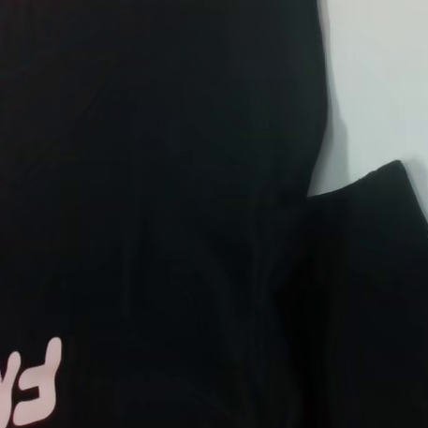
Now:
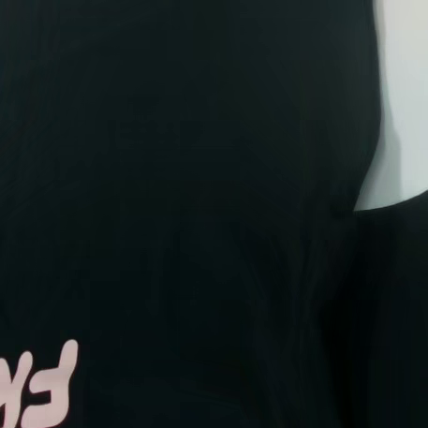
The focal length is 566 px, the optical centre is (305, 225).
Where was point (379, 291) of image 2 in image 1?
[331, 270]
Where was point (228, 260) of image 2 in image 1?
[194, 252]
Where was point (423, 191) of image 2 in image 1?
[367, 173]
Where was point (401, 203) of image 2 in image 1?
[348, 186]
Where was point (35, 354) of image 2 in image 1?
[22, 353]
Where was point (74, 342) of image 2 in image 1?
[58, 339]
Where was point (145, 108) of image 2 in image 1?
[112, 112]
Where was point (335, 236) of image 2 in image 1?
[288, 221]
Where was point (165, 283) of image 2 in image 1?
[138, 277]
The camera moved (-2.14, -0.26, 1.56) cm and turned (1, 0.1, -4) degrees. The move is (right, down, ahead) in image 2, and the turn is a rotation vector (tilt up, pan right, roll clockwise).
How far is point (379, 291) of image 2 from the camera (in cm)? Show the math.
Match in image 1: (331, 270)
Lens distortion: small
Without the rotation = (331, 270) rotated by (-1, -0.1, 4) degrees = (326, 282)
Parallax in x = 326 - 379 = -53 px
Pixels from centre = 326 - 305 = 21 px
Depth = (focal length * move right - pixels from centre * move ahead) / parallax = (566 * (-2.14) - 21 * 1.56) / (-53) = (-1211.24 - 32.76) / (-53) = -1244 / (-53) = 23.5 cm
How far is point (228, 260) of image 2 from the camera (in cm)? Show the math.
Match in image 1: (194, 252)
Lens distortion: small
Without the rotation = (194, 252) rotated by (-1, -0.1, 4) degrees = (191, 254)
Parallax in x = 191 - 228 = -37 px
Pixels from centre = 191 - 305 = -114 px
Depth = (focal length * move right - pixels from centre * move ahead) / parallax = (566 * (-2.14) - (-114) * 1.56) / (-37) = (-1211.24 - (-177.84)) / (-37) = -1033.4 / (-37) = 27.9 cm
